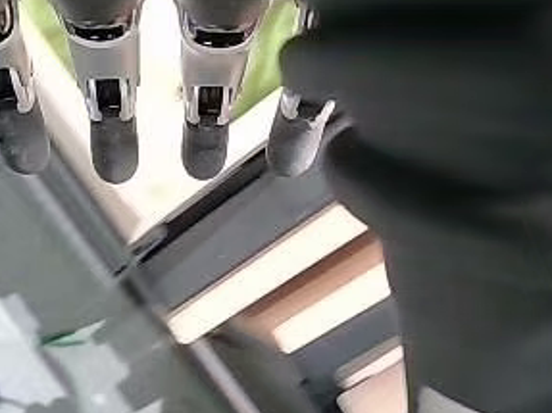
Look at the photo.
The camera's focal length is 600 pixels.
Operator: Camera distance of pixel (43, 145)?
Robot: Estimated at 16.5 centimeters.
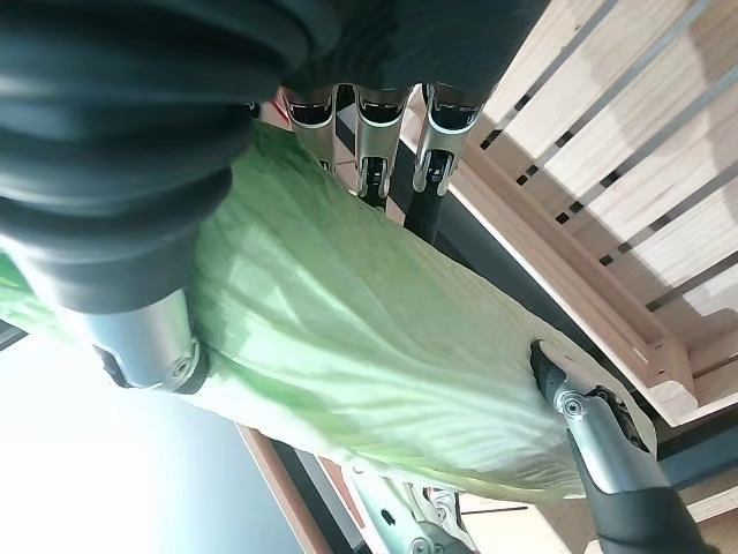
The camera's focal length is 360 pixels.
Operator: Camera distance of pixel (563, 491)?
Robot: Estimated at 15.2 centimeters.
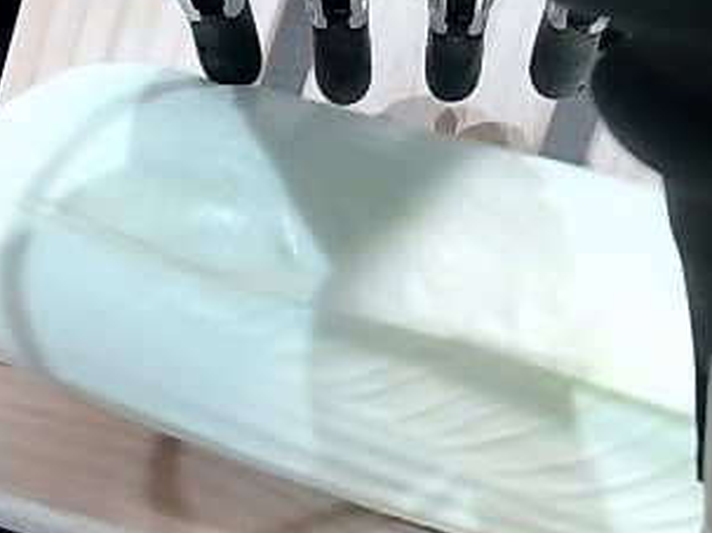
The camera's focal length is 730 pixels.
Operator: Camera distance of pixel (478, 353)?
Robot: Estimated at 11.8 centimeters.
